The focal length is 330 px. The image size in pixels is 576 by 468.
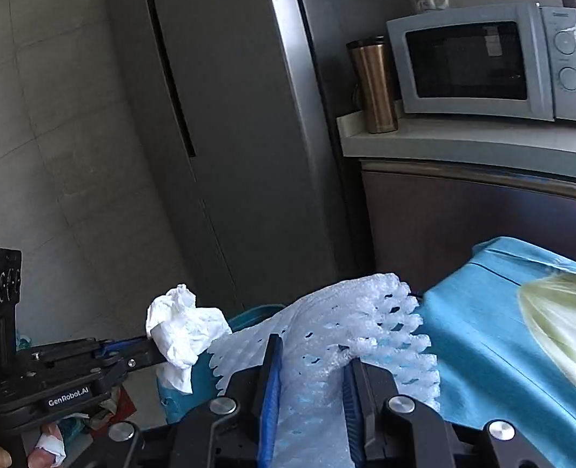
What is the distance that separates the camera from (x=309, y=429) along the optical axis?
0.352ft

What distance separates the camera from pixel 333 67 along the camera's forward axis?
650 mm

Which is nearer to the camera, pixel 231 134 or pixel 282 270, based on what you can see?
pixel 231 134

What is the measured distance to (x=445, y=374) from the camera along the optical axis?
0.691ft

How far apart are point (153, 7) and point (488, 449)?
3.816ft

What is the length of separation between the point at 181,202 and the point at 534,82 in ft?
3.88

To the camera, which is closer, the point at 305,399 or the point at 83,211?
the point at 305,399

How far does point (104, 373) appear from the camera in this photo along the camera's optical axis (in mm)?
152

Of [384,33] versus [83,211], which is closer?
[384,33]

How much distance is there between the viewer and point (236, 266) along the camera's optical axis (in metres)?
1.14

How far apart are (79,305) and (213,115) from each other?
39.60 inches

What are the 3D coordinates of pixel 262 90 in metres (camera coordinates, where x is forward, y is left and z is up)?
(0.649, 0.055, 0.301)

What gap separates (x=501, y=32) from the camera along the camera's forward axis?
1.518ft

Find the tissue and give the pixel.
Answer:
(181,336)

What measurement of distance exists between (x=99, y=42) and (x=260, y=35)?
3.278 feet

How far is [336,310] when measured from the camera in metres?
0.13

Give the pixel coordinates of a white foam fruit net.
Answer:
(349, 320)

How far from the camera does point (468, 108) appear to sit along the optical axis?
24.09 inches

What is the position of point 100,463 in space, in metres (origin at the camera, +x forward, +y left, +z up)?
(0.055, 0.045, -0.052)
